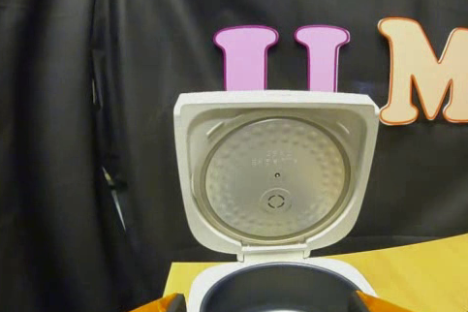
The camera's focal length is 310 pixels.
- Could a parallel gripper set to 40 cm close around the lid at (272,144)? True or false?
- true
